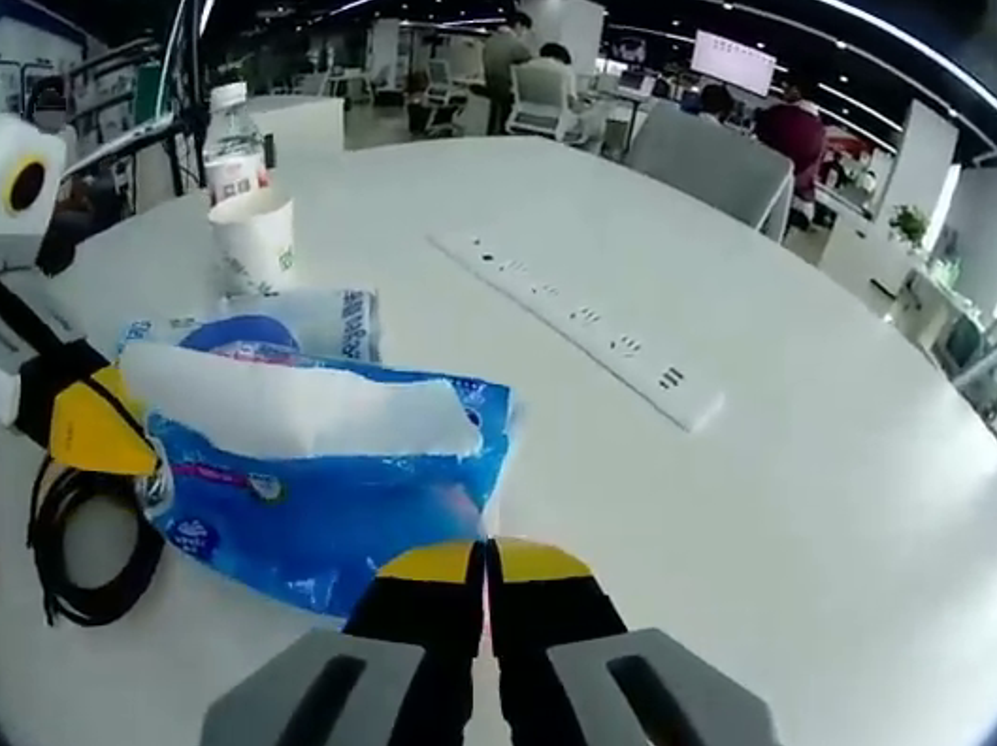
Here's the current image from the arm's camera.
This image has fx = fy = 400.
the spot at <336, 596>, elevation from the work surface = 1.0in
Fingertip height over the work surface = 2.2in
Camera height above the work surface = 7.1in
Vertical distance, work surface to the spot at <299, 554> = 1.4in
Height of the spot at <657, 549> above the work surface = 0.0in
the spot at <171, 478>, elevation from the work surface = 2.0in
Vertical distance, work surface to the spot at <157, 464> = 2.3in
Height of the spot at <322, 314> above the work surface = 0.7in
